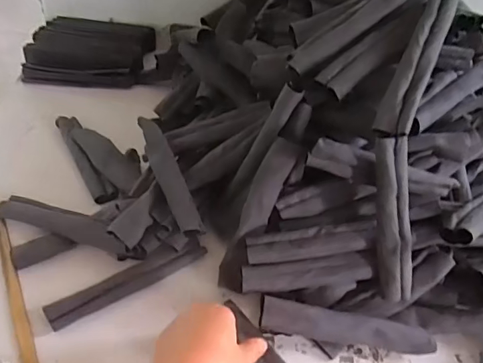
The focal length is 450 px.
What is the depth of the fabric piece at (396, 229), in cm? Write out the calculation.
Edges: (392, 137), (395, 302)
Real span ~ 17.1 cm
Span in pixels = sqrt((395 - 392)**2 + (302 - 137)**2) = 165 px
Distance = focal length * real span / span in pixels = 450 * 17.1 / 165 = 46.6 cm
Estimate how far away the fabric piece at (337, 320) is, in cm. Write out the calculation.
Edges: (262, 312), (436, 347)
Real span ~ 18.7 cm
Span in pixels = sqrt((436 - 262)**2 + (347 - 312)**2) = 177 px
Distance = focal length * real span / span in pixels = 450 * 18.7 / 177 = 47.5 cm
